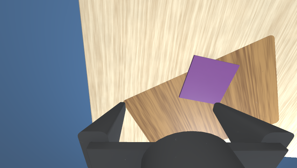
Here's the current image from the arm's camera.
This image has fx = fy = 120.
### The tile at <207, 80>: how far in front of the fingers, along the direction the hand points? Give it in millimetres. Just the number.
138

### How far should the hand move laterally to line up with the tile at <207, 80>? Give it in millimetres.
right by 113

